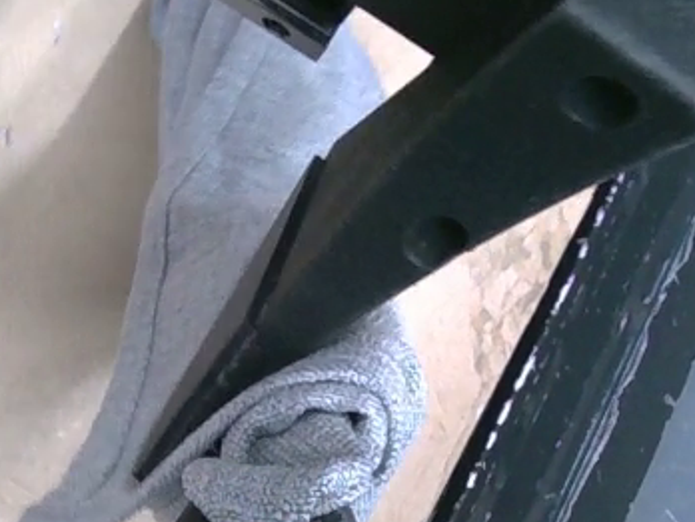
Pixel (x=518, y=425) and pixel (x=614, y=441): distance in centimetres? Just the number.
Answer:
6.9
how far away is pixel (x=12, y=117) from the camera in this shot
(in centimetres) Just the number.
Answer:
26.3
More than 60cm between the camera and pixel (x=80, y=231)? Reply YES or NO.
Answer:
NO
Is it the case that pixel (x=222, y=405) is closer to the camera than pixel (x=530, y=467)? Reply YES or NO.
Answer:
YES
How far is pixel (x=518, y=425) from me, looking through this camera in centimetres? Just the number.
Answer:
39.9
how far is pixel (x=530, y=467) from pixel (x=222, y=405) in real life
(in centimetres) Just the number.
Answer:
29.7
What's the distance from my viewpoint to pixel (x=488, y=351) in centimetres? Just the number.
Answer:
39.1
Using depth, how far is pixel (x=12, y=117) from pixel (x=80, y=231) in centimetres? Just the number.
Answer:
4.0
